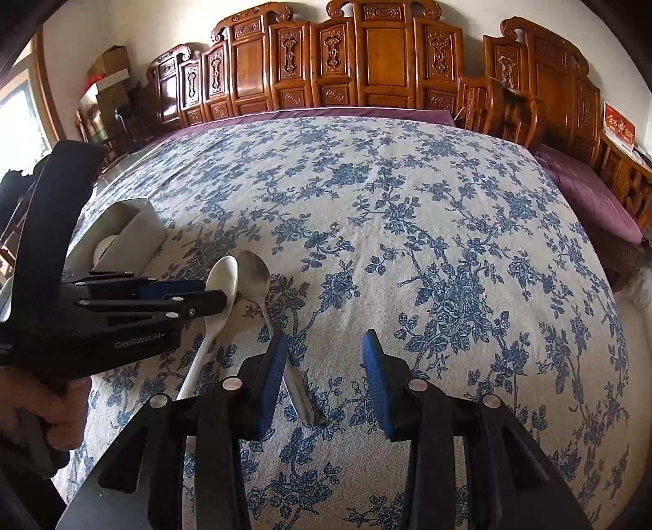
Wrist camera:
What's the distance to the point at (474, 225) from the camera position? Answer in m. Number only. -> 0.222
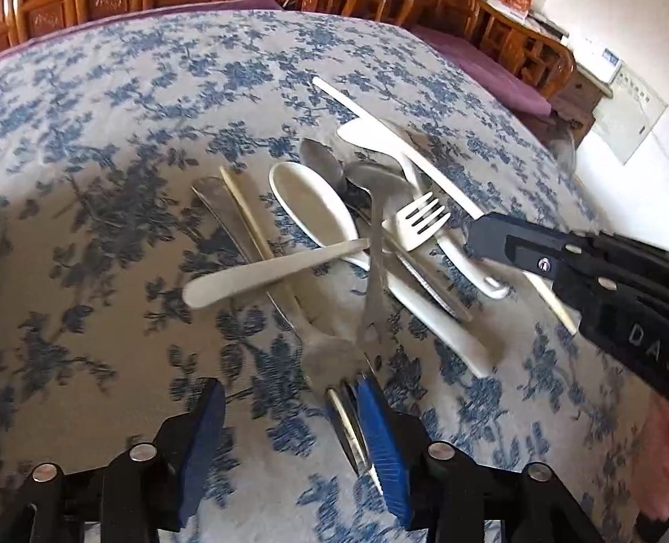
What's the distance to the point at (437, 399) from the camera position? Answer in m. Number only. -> 0.151
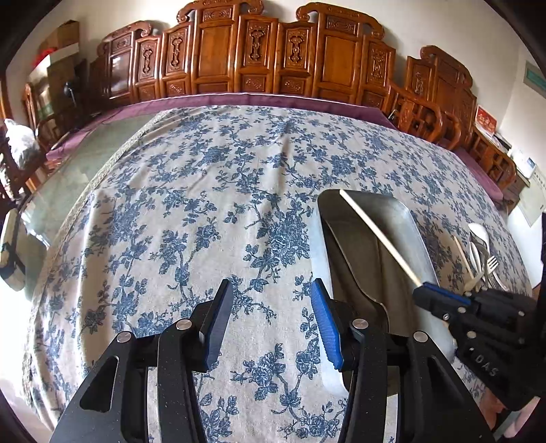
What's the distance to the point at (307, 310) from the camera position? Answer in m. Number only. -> 0.193
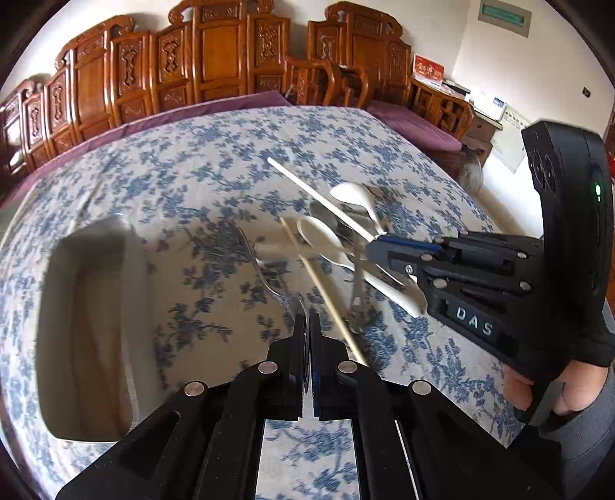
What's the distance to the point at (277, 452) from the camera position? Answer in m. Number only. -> 0.133
